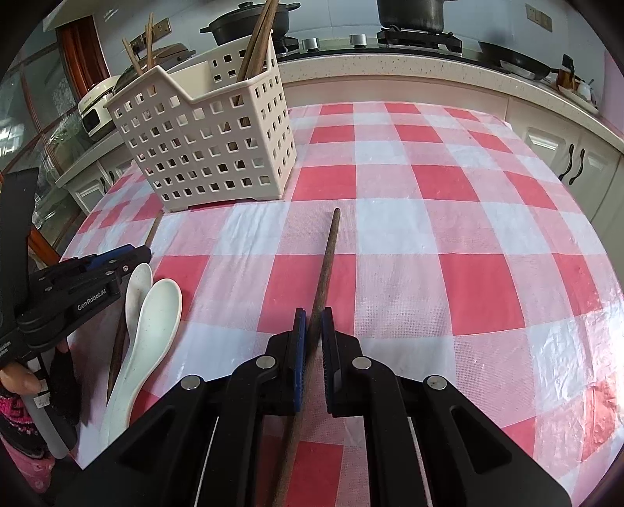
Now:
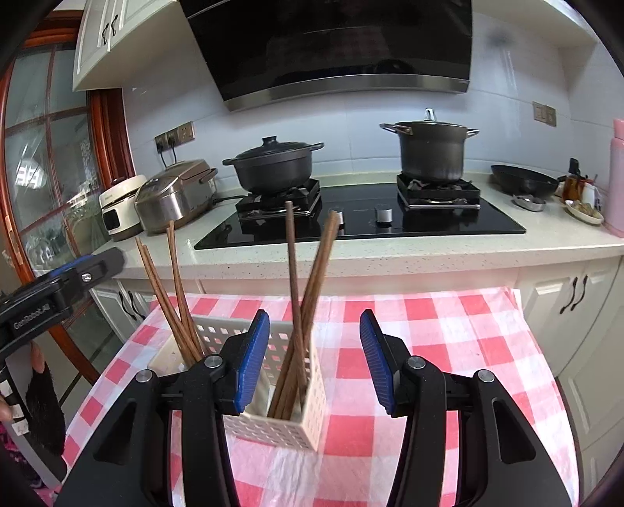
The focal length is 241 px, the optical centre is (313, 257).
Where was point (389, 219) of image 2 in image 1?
[363, 42]
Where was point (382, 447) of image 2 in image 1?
[368, 190]
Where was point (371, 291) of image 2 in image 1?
[350, 99]
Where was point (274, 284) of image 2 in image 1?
hidden
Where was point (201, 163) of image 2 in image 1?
[178, 45]
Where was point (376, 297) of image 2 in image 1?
[354, 102]
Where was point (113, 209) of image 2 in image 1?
[92, 109]
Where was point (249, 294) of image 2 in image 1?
hidden
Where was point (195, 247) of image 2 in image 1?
hidden
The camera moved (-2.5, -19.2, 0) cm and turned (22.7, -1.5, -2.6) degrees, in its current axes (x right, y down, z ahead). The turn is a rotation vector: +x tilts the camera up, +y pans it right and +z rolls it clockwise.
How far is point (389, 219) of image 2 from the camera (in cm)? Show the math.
Same point in image 1: (363, 42)
Lens distortion: too large to triangulate
Depth by eye ≈ 48.0 cm
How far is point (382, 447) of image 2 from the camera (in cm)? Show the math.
Same point in image 1: (368, 190)
Lens distortion: too large to triangulate
Depth by eye ≈ 20.3 cm
